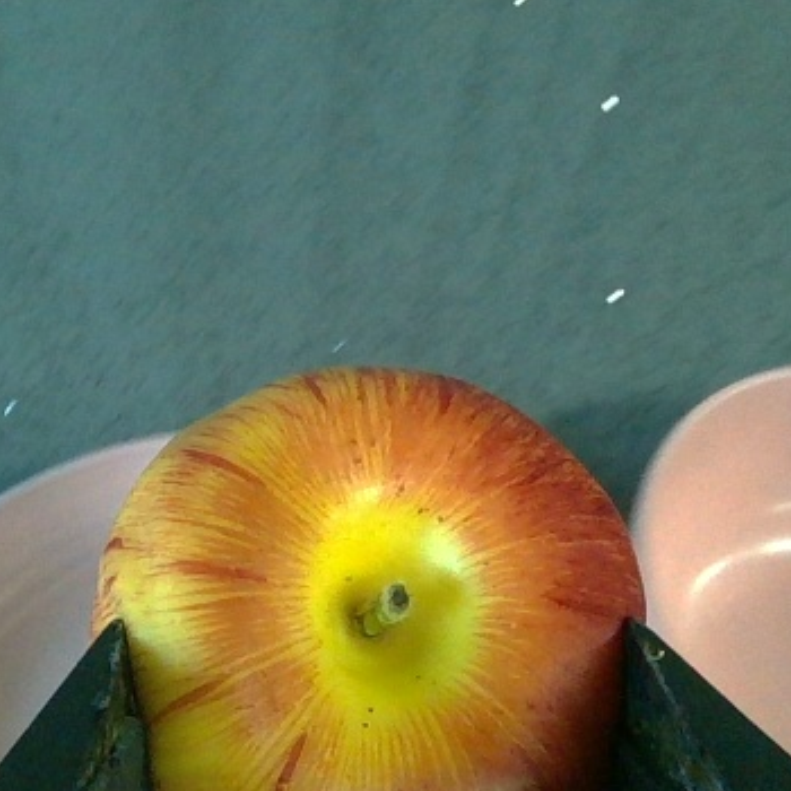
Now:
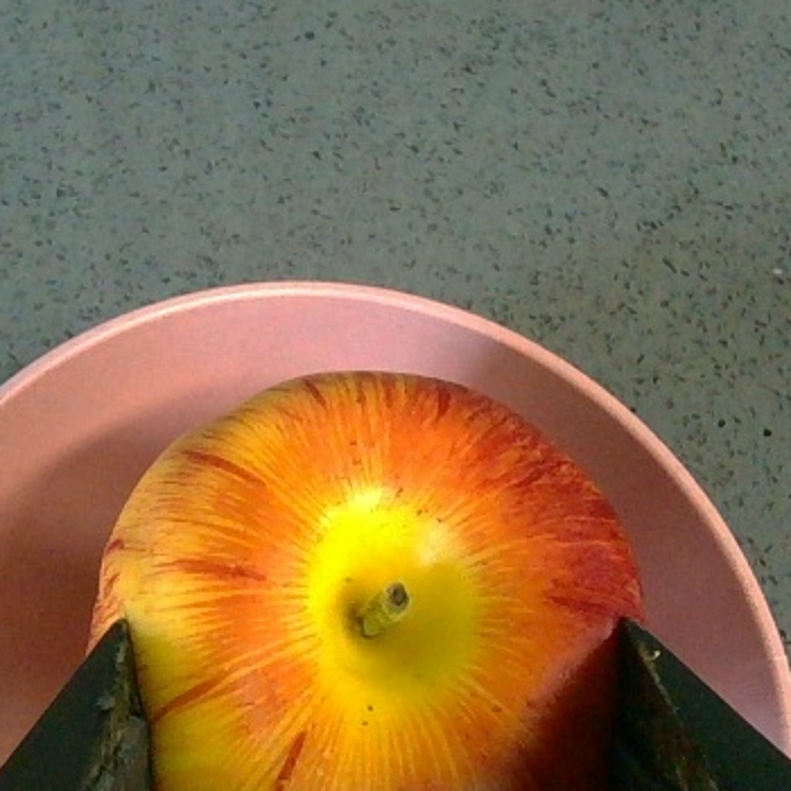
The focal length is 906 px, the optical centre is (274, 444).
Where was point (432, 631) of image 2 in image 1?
moved
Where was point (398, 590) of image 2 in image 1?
moved
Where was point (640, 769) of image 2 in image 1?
on the gripper
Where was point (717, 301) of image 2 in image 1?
out of view
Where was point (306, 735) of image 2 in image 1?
moved
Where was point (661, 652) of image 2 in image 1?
on the gripper
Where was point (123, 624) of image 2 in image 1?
on the gripper
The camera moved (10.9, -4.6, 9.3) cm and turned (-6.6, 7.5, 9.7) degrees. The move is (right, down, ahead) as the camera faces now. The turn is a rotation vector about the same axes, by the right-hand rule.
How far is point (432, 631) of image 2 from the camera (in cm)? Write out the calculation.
Match in image 1: it moved, so can't triangulate
Depth ≈ 9.2 cm
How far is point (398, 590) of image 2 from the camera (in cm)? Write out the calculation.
Match in image 1: it moved, so can't triangulate
Depth ≈ 9.2 cm
